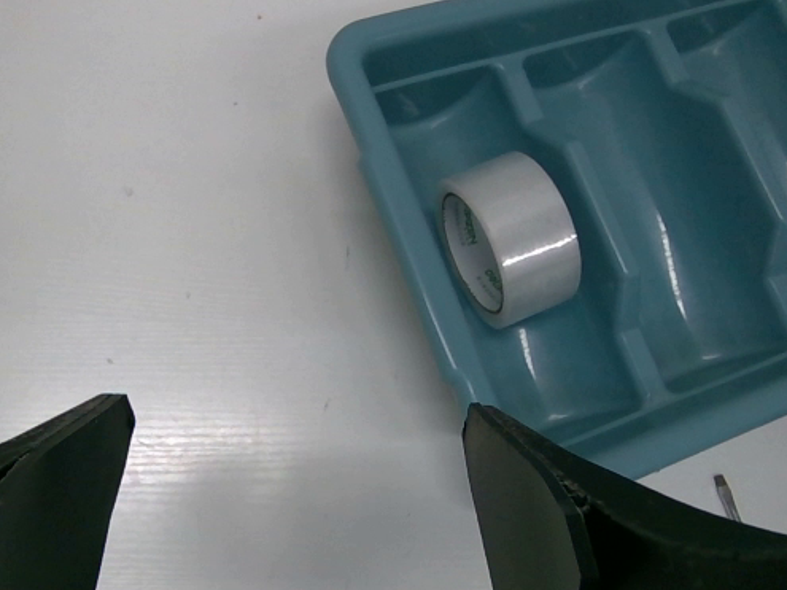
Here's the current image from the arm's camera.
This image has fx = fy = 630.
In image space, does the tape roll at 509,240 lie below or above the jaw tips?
Above.
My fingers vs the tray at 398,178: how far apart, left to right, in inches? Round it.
Right by 2in.
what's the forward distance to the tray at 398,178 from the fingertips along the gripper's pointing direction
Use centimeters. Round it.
21cm.
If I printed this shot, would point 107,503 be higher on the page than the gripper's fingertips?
No.
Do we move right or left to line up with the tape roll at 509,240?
Right.
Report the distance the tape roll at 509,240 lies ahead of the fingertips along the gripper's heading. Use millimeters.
181mm.
